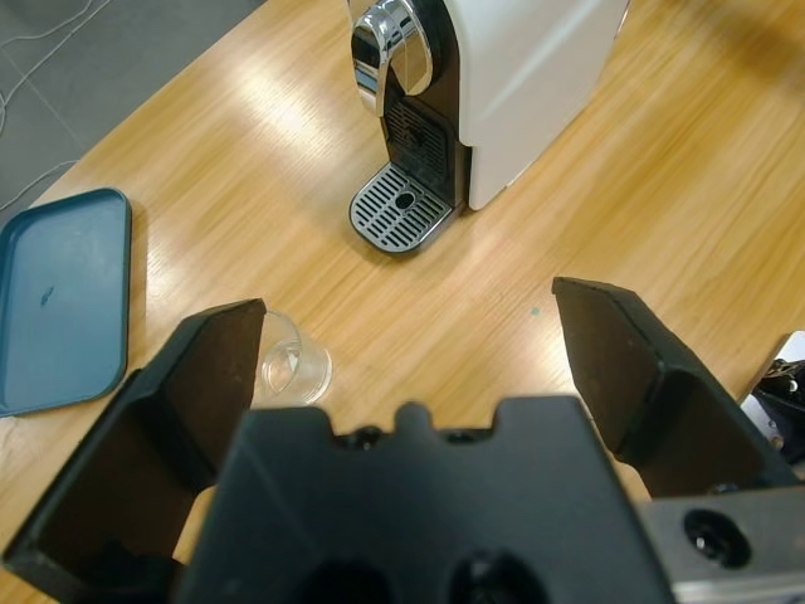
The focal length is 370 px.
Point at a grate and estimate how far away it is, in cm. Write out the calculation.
Position in the image: (395, 213)
Endpoints: (373, 243), (418, 184)
Span in the image = √((418 − 373)² + (243 − 184)²) = 74 px
Physical span ≈ 7.3 cm
Distance = focal length × physical span / span in the image = 370 × 7.3 / 74 = 36.5 cm
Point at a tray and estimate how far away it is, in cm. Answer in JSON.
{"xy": [66, 251], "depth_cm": 41.2}
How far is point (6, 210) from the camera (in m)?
1.409
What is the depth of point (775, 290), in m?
0.320
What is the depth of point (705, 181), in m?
0.353
